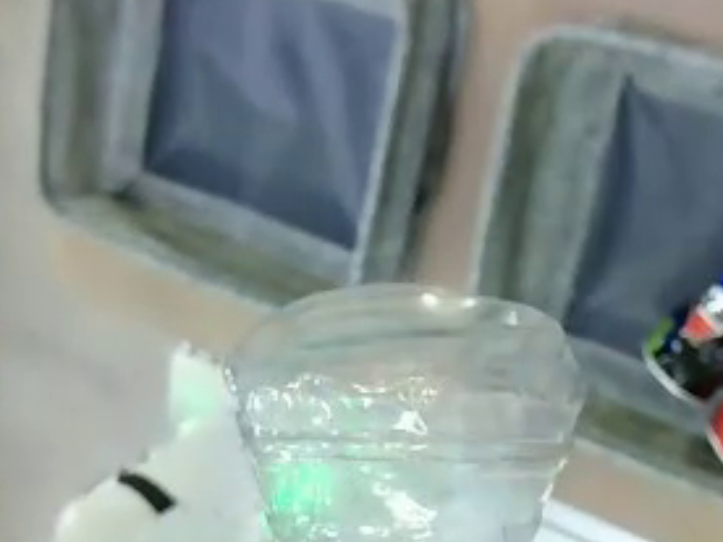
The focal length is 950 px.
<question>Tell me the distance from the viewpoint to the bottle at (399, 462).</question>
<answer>5 inches</answer>
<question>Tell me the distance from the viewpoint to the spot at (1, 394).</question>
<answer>96 inches</answer>
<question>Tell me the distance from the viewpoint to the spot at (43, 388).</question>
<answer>92 inches</answer>
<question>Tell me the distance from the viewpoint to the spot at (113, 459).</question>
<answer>89 inches</answer>
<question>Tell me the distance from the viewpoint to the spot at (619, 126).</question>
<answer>21 inches</answer>
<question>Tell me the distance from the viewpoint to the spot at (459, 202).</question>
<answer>24 inches</answer>
